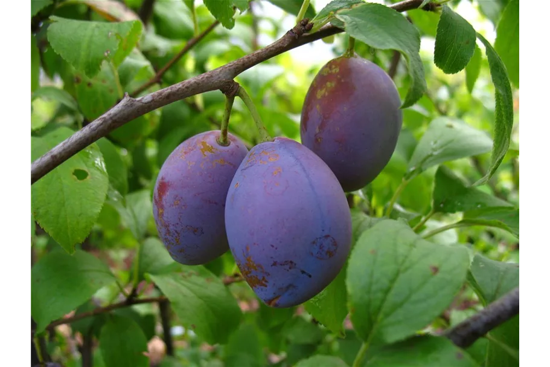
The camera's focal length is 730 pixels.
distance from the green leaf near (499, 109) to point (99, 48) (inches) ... 5.4
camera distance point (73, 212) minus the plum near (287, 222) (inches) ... 1.6
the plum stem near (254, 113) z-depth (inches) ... 8.5
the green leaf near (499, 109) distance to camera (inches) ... 8.1
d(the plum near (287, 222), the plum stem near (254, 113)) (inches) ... 1.6
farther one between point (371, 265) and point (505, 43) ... point (505, 43)
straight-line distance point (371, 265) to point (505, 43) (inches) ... 5.4
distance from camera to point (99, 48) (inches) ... 10.2
